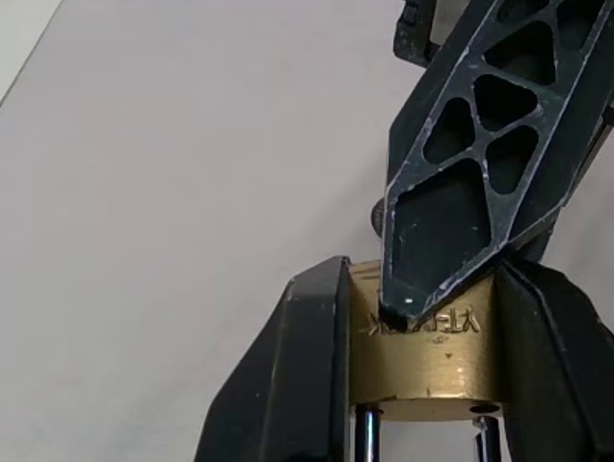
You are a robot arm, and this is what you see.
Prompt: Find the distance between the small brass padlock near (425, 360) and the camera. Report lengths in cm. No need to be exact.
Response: About 8 centimetres.

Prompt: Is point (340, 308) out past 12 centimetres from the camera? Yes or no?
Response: No.

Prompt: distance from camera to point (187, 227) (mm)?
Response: About 258 millimetres.

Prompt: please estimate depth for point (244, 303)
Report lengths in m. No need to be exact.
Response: About 0.23 metres.

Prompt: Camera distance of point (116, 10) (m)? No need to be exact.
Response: About 0.37 metres.

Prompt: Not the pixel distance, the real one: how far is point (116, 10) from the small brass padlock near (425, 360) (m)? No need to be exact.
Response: About 0.34 metres.

